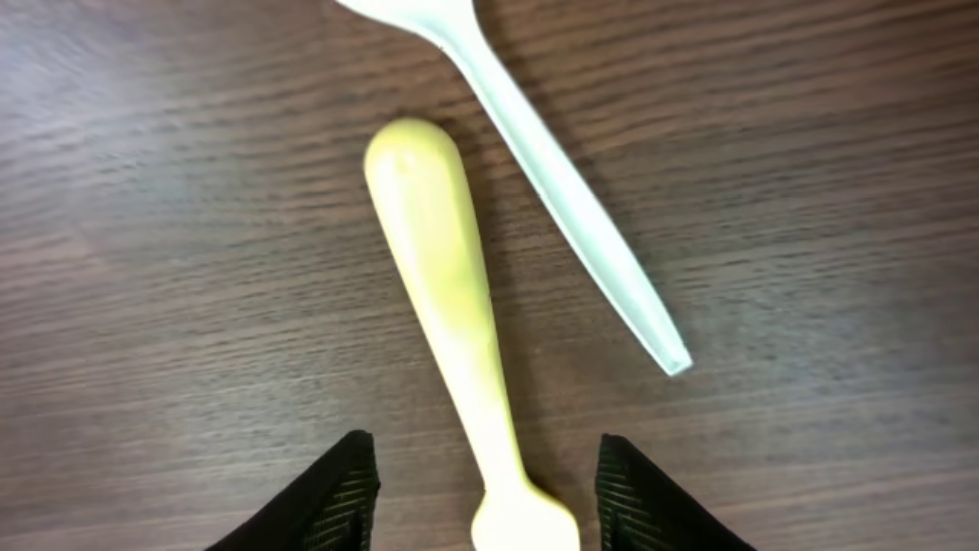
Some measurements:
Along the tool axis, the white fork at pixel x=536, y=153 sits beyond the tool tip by 47 mm.
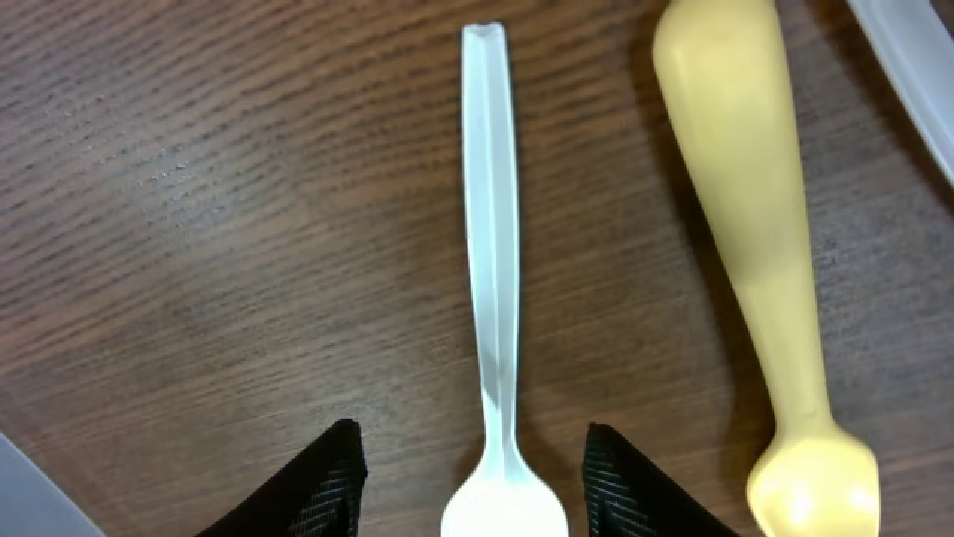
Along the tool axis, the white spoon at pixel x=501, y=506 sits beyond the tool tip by 29 mm.
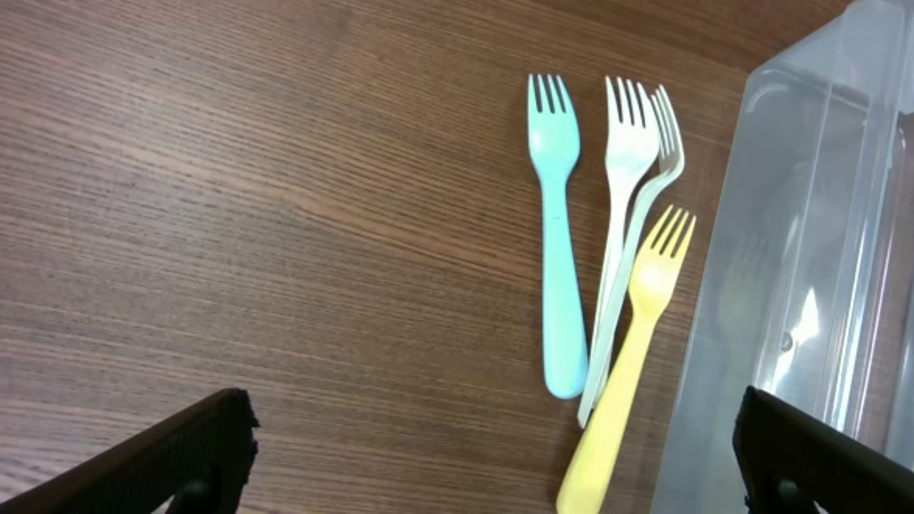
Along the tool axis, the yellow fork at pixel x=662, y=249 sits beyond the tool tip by 158 mm.
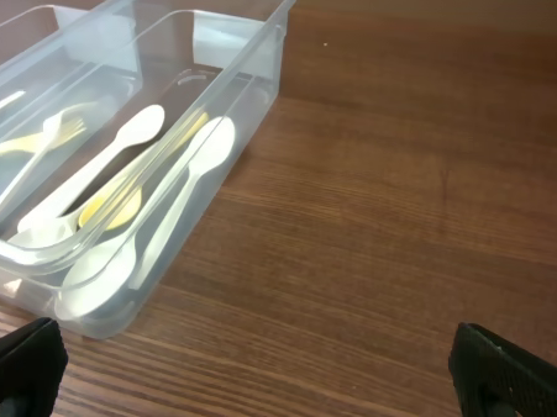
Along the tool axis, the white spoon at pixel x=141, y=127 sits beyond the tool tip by 280 mm.
